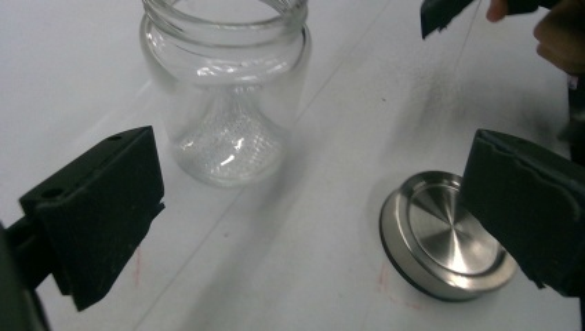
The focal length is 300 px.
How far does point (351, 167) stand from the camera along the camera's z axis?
203 mm

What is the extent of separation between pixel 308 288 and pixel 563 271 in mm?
113

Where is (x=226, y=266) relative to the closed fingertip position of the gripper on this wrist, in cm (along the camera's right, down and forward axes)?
(-3.9, 5.7, 4.7)

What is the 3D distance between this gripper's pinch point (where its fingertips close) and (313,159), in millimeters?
95

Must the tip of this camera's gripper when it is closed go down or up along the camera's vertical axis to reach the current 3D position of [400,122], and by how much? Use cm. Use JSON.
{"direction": "up", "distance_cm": 3.0}

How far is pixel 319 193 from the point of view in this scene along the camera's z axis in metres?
0.187

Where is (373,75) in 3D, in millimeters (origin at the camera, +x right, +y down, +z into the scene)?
(70, -79, 262)

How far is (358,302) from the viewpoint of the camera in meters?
0.154

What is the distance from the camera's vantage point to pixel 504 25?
0.352 meters

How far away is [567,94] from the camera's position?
294 mm

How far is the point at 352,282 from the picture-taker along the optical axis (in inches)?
6.30

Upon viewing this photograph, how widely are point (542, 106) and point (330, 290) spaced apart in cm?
27.2

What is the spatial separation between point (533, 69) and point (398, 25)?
5.82 inches

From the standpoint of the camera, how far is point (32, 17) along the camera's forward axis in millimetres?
239

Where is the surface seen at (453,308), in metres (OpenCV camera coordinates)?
(0.087, 0.077, 0.160)

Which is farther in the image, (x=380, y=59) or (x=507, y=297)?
(x=380, y=59)

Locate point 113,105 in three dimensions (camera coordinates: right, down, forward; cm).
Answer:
(-12.1, -4.1, 20.2)

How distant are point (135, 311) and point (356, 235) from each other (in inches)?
4.70

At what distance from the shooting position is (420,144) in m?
0.224

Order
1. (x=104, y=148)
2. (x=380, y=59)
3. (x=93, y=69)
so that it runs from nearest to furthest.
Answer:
(x=104, y=148)
(x=93, y=69)
(x=380, y=59)

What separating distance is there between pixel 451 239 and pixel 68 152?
0.227m

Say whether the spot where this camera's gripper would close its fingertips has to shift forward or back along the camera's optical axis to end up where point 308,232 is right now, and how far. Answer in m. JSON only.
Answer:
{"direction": "forward", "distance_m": 0.064}

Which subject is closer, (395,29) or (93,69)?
(93,69)

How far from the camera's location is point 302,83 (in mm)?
242

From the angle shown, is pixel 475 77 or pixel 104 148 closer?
pixel 104 148

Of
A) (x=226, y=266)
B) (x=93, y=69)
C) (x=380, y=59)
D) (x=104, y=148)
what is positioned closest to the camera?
(x=104, y=148)

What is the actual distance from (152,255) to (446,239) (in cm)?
15.6
